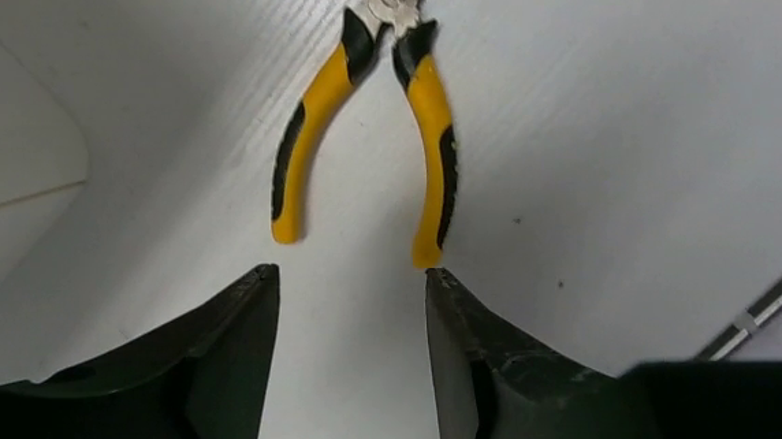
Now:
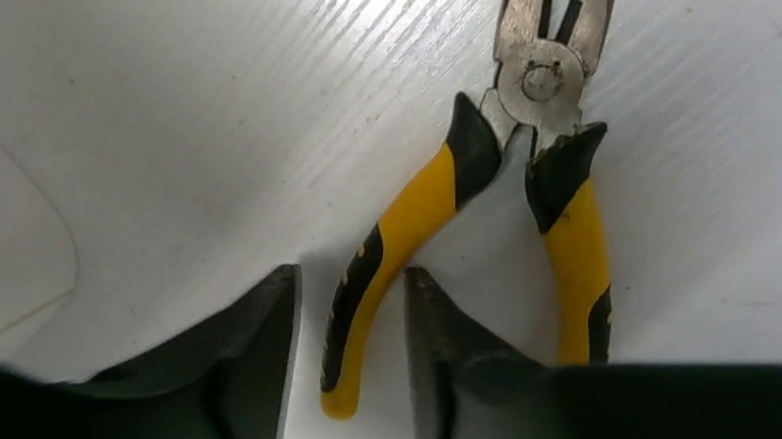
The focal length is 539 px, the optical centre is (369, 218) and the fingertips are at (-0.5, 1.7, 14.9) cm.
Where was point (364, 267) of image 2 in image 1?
[294, 127]
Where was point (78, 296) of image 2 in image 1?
[90, 188]
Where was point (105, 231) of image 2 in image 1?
[111, 133]
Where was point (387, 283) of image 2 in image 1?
[310, 138]
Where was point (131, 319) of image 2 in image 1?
[132, 199]
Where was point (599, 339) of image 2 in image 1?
[448, 155]
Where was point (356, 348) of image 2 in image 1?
[293, 185]
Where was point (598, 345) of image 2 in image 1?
[447, 159]
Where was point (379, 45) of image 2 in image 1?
out of view
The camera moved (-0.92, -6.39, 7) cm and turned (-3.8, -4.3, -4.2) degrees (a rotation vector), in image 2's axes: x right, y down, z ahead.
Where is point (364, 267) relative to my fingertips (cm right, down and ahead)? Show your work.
In image 1: (294, 127)
Lens distortion: small
Without the rotation = (294, 127) rotated by (3.8, 4.3, 4.2) degrees = (342, 87)
Disparity in y = 87 - 267 = -180 px
Pixels from centre = 87 - 218 = -131 px
Depth = (focal length * move down - pixels from centre * move ahead) / disparity = (539 * (-6.39) - (-131) * 7) / (-180) = (-3444.21 - (-917)) / (-180) = -2527.21 / (-180) = 14.0 cm
Right of the camera = (x - centre x) * depth / focal length = (364 - 369) * 14.0 / 539 = -0.1 cm
Down from the camera = (y - centre y) * depth / focal length = (267 - 218) * 14.0 / 539 = 1.3 cm
Offset = (right, down, depth) - fingertips = (-0.1, 1.3, 14.0) - (-0.5, 1.7, 14.9) = (0.4, -0.4, -0.9) cm
Between the fingers? yes
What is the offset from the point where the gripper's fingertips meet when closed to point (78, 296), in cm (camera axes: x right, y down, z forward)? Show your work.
In image 1: (90, 188)
Lens distortion: small
Without the rotation = (90, 188) rotated by (3.8, 4.3, 4.2) degrees = (142, 135)
Disparity in y = 135 - 296 = -161 px
Pixels from centre = 135 - 218 = -83 px
Depth = (focal length * move down - pixels from centre * move ahead) / disparity = (539 * (-6.39) - (-83) * 7) / (-161) = (-3444.21 - (-581)) / (-161) = -2863.21 / (-161) = 17.8 cm
Right of the camera = (x - centre x) * depth / focal length = (78 - 369) * 17.8 / 539 = -9.6 cm
Down from the camera = (y - centre y) * depth / focal length = (296 - 218) * 17.8 / 539 = 2.6 cm
Offset = (right, down, depth) - fingertips = (-9.6, 2.6, 17.8) - (-0.5, 1.7, 14.9) = (-9.1, 0.9, 2.9) cm
Between the fingers? no
